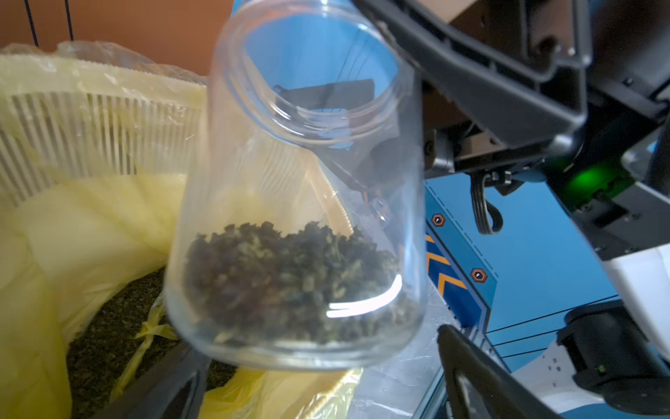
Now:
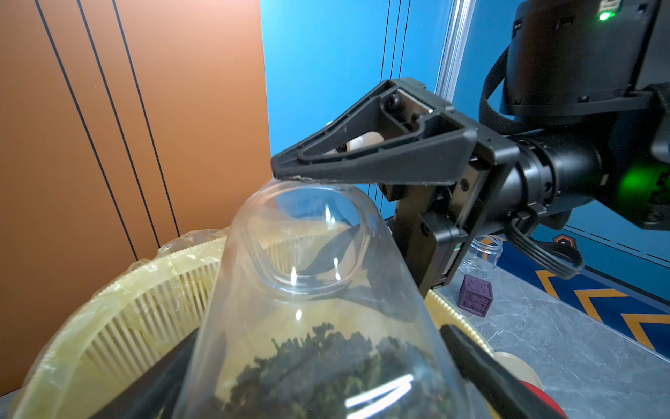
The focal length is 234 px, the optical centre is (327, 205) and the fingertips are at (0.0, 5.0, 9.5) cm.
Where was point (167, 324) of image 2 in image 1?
[58, 145]
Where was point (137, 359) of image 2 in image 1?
[9, 172]
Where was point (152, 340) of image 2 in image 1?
[34, 156]
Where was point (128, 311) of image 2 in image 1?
[1, 107]
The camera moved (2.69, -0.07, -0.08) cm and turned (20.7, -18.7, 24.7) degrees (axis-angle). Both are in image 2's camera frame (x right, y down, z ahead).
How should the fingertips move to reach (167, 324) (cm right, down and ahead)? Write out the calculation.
Same point in image 1: (58, 145)
Lens distortion: small
Corrected for the turn = (58, 145) rotated by (-20.7, 18.7, -24.7) degrees = (197, 313)
Disparity in x = 197 - 167 = 30 px
Pixels from centre = 197 - 327 = -130 px
Depth = (focal length * move right - pixels from centre * move ahead) / disparity = (234 * 2.69 - (-130) * (-0.08)) / 30 = (629.46 - 10.4) / 30 = 619.06 / 30 = 20.6 cm
Right of the camera: about -14.1 cm
Down from the camera: about 9.8 cm
Offset = (right, down, depth) - fingertips = (-14.1, 9.8, 20.6) - (0.0, 5.0, 9.5) = (-14.1, 4.8, 11.1) cm
Would closing now pinch that exact spot? no
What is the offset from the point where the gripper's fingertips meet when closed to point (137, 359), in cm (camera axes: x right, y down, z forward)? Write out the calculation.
Same point in image 1: (9, 172)
Lens distortion: small
Corrected for the turn = (9, 172) rotated by (-20.7, 18.7, -24.7) degrees = (171, 349)
Disparity in x = 171 - 137 = 34 px
Pixels from centre = 171 - 327 = -156 px
Depth = (focal length * move right - pixels from centre * move ahead) / disparity = (234 * 2.69 - (-156) * (-0.08)) / 34 = (629.46 - 12.48) / 34 = 616.98 / 34 = 18.1 cm
Right of the camera: about -14.7 cm
Down from the camera: about 11.2 cm
Offset = (right, down, depth) - fingertips = (-14.7, 11.2, 18.1) - (0.0, 5.0, 9.5) = (-14.7, 6.2, 8.6) cm
Would closing now pinch that exact spot? no
